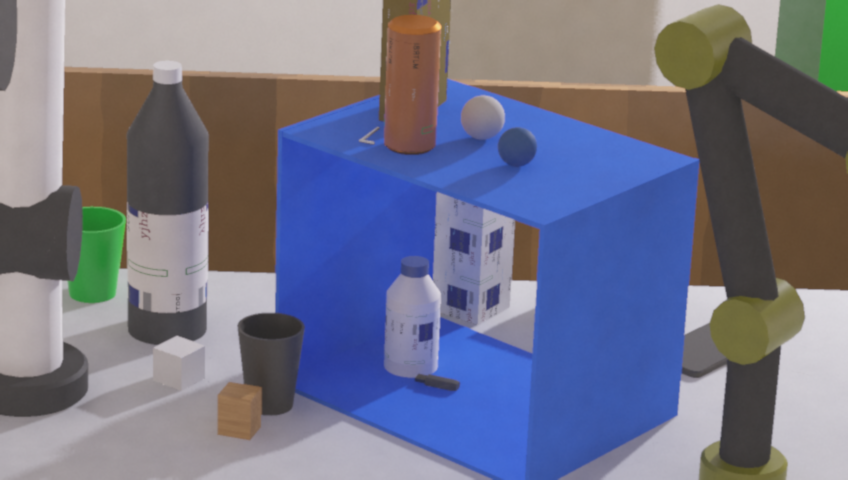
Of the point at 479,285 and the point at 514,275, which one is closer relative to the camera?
the point at 479,285

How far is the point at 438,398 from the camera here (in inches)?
110.40

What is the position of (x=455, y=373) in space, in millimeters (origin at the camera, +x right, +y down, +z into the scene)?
(34, 145, 2862)

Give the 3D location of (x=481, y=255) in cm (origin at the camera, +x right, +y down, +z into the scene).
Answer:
(6.4, 1.7, 295.9)

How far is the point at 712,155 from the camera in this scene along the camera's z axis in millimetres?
2530

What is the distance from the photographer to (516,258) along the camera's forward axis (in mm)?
3482

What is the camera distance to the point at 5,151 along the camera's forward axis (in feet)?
8.77

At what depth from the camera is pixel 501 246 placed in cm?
299.0

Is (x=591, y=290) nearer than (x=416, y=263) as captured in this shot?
Yes

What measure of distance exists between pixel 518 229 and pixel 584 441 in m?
0.82

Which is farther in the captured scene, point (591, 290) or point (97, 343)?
point (97, 343)

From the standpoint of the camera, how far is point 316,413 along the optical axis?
2.77m

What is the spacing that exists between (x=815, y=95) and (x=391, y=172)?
0.43 m

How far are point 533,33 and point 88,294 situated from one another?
120.55 inches

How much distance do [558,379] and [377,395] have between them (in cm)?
27.1

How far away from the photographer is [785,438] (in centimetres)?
276.1

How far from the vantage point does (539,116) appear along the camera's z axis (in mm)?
2790
